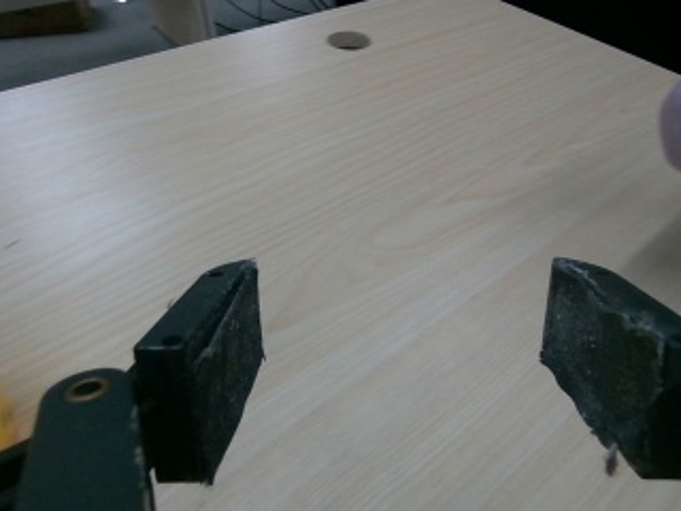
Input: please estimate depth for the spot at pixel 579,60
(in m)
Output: 0.501 meters
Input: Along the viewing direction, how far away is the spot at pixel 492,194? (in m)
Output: 0.337 meters
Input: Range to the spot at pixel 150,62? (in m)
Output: 0.464 meters
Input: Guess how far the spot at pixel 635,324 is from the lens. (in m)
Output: 0.070 meters
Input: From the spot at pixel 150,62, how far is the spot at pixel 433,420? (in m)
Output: 0.430 meters
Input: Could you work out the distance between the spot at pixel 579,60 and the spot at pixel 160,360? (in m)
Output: 0.575 meters
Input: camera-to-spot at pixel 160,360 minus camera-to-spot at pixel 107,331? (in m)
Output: -0.188 meters
